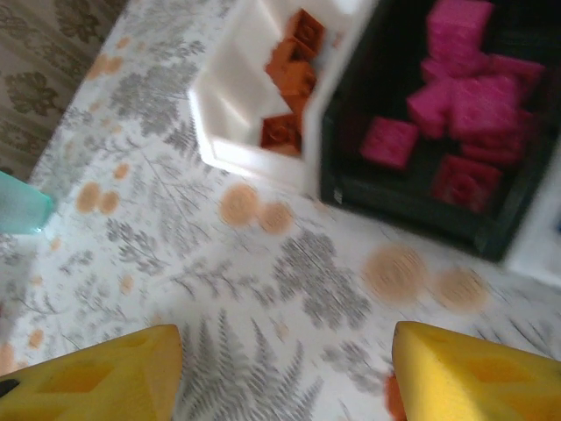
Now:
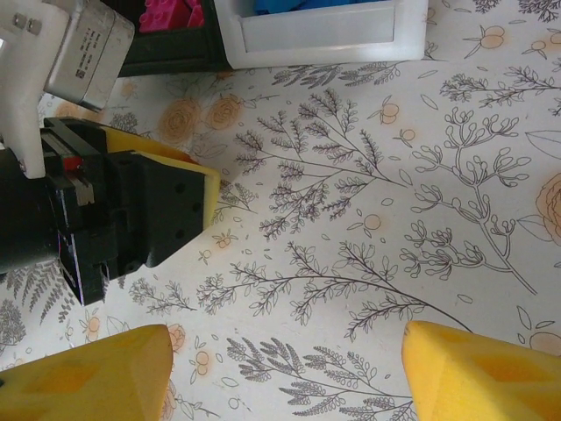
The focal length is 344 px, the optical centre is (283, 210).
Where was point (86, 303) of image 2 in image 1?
moved
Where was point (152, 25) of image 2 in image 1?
[380, 154]
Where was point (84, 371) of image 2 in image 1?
on the gripper
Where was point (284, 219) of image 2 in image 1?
out of view
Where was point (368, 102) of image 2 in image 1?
out of view
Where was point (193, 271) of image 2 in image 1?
out of view
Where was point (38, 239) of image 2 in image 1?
out of view
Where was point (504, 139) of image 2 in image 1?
out of view
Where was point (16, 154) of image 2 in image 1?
out of view
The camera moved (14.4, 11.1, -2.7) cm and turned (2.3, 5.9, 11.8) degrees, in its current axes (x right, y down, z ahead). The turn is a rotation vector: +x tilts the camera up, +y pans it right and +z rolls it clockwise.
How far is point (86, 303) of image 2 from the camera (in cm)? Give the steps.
Match in image 1: it moved, so can't triangulate
Depth ≈ 15.6 cm
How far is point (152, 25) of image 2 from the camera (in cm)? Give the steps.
Match in image 1: (380, 154)
Lens distortion: small
Corrected for the turn = (380, 154) rotated by (-2.3, -5.9, -11.8) degrees = (331, 155)
Shift in x = 331 − 152 = 179 px
Pixels from centre = 331 − 283 = 48 px
Depth = (focal length × move right − pixels from centre × move ahead) ÷ shift = (344 × 14.4 − 48 × (-2.7)) ÷ 179 = (4953.6 − (-129.6)) ÷ 179 = 5083.2 ÷ 179 = 28.4 cm
